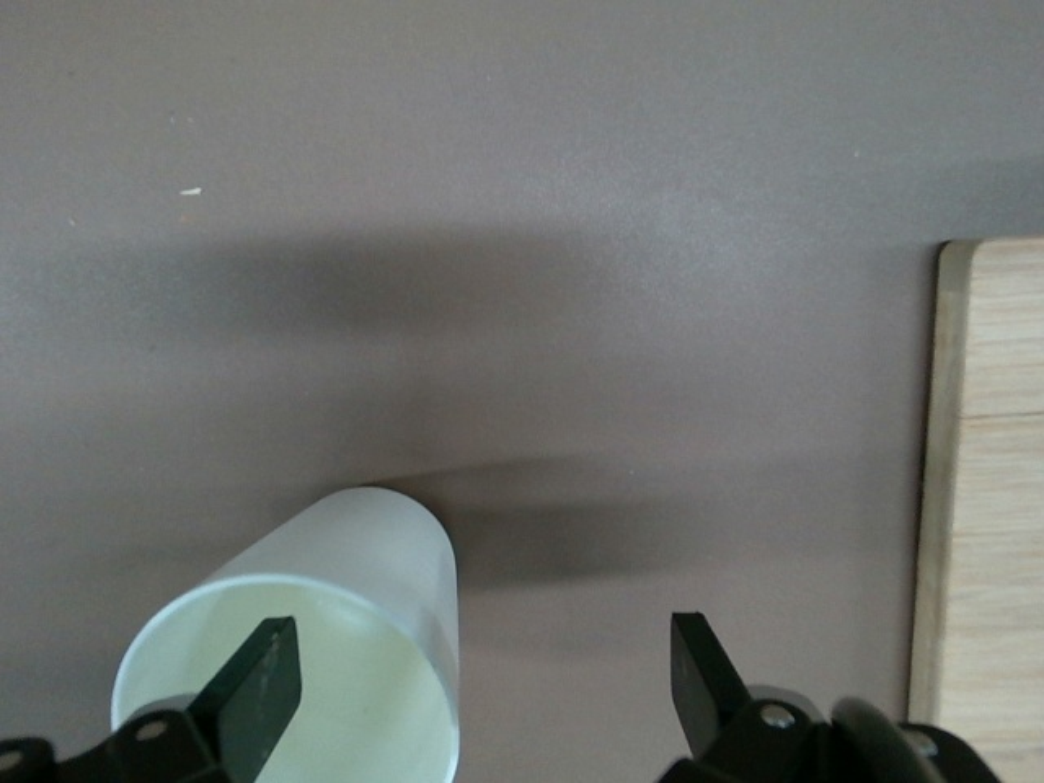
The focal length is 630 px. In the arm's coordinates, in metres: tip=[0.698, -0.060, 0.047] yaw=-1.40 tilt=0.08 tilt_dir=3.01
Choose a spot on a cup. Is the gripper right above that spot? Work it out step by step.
Cup: at (361, 566)
Where the gripper would land: (484, 623)
Error right in the image: about -0.026 m
Error up in the image: about 0.026 m
Image right, in the arm's axes = (cos(yaw), sin(yaw)) = (cos(-1.40), sin(-1.40)) = (0.170, -0.985)
Image up, in the arm's axes = (-sin(yaw), cos(yaw)) = (0.985, 0.170)
Move = error right * image right + error up * image up = -0.026 * (0.170, -0.985) + 0.026 * (0.985, 0.170) = (0.021, 0.030) m
Target = tip + move = (0.698, -0.060) + (0.021, 0.030) = (0.719, -0.030) m
Distance to move = sqrt(0.021^2 + 0.030^2) = 0.037 m
Lined up (within 0.02 m)? 0.037 >= 0.02, so no
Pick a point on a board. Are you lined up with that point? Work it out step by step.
Board: at (976, 672)
Where the gripper would land: (484, 623)
Error right in the image: about 0.155 m
Error up in the image: about -0.040 m
Image right, in the arm's axes = (cos(yaw), sin(yaw)) = (cos(-1.40), sin(-1.40)) = (0.170, -0.985)
Image up, in the arm's axes = (-sin(yaw), cos(yaw)) = (0.985, 0.170)
Move = error right * image right + error up * image up = 0.155 * (0.170, -0.985) + (-0.040) * (0.985, 0.170) = (-0.013, -0.159) m
Target = tip + move = (0.698, -0.060) + (-0.013, -0.159) = (0.685, -0.219) m
Distance to move = sqrt((-0.013)^2 + (-0.159)^2) = 0.160 m
Lined up (within 0.02 m)? 0.160 >= 0.02, so no
